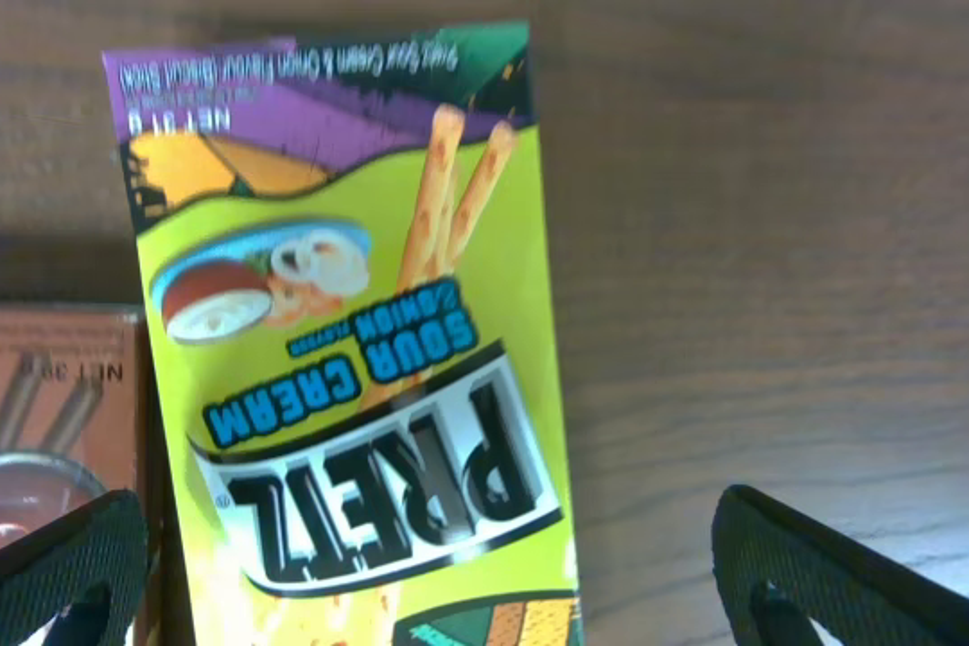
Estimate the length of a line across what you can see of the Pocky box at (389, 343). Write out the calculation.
Real span ≈ 7.6 cm
Opposite edges: (155, 364), (552, 329)
Span in the image = sqrt((552 - 155)^2 + (364 - 329)^2) = 399 px
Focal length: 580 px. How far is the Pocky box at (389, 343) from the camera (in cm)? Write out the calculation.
Depth = focal length * real span / span in the image = 580 * 7.6 / 399 = 11.0 cm
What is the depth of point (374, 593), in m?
0.115
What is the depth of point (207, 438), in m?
0.109
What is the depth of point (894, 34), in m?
0.147
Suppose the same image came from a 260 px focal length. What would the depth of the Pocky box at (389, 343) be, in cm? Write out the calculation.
Depth = focal length * real span / span in the image = 260 * 7.6 / 399 = 5.0 cm
